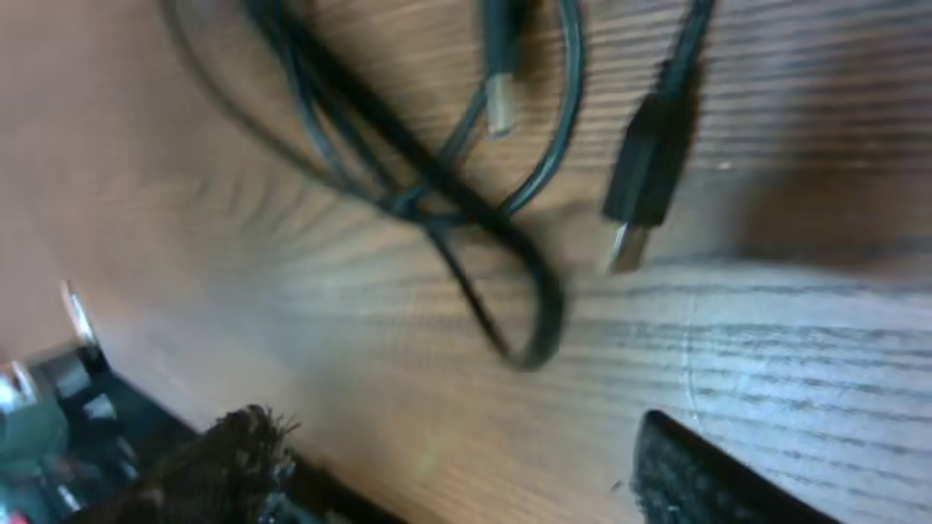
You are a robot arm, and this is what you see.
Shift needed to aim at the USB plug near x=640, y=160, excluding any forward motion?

Right: 38 mm, then up: 48 mm.

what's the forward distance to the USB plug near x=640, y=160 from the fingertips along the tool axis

Around 30 mm.

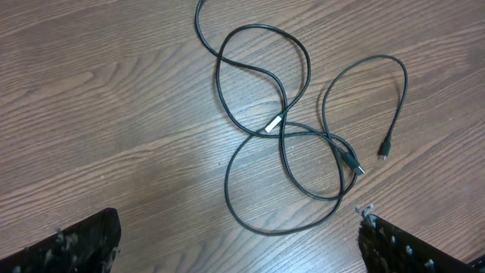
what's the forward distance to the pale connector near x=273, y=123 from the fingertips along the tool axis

Around 264 mm.

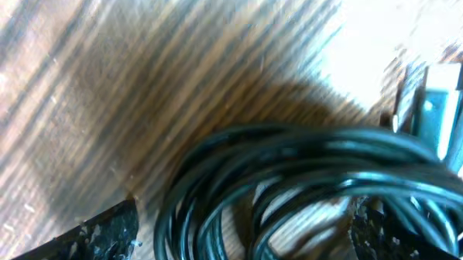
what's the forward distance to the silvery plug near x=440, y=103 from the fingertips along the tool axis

Around 10 mm.

